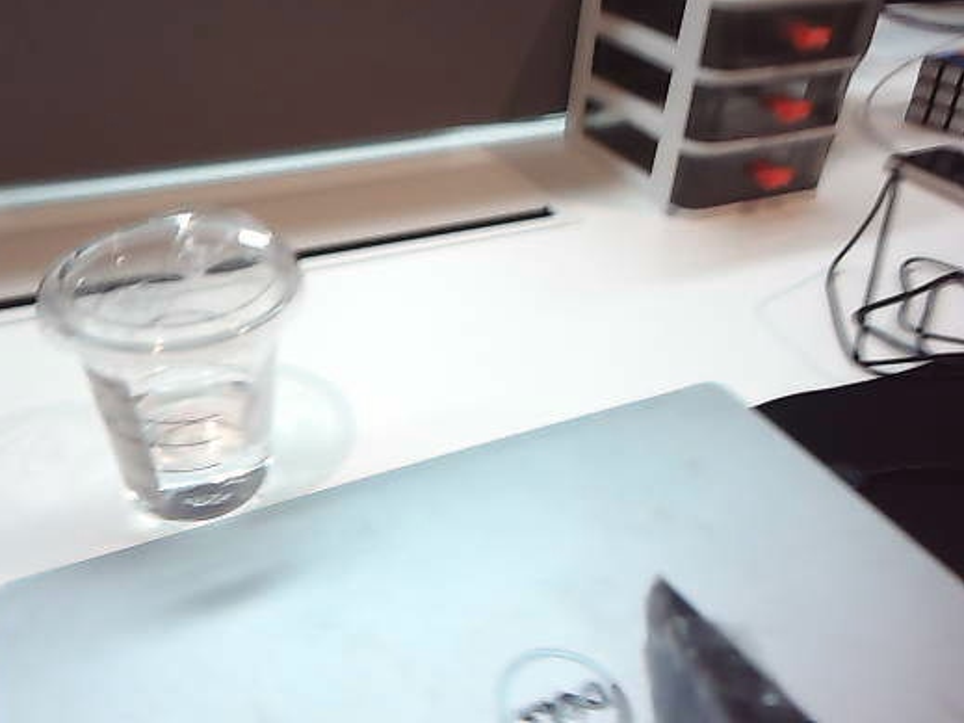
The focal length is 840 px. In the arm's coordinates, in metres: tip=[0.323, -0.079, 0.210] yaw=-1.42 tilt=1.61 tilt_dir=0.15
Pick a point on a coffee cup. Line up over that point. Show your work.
Coffee cup: at (173, 361)
Going straight down, the gripper lands: below the picture
Error right in the picture: about -0.066 m
Error up in the picture: about 0.176 m
Picture right, in the arm's axes = (cos(yaw), sin(yaw)) = (cos(-1.42), sin(-1.42)) = (0.150, -0.989)
Picture up, in the arm's axes = (-sin(yaw), cos(yaw)) = (0.989, 0.150)
Move = error right * picture right + error up * picture up = -0.066 * (0.150, -0.989) + 0.176 * (0.989, 0.150) = (0.164, 0.092) m
Goal = tip + move = (0.323, -0.079) + (0.164, 0.092) = (0.487, 0.013) m
Length of the move = sqrt(0.164^2 + 0.092^2) = 0.188 m
Lined up already (within 0.02 m)? 0.188 >= 0.02, so no
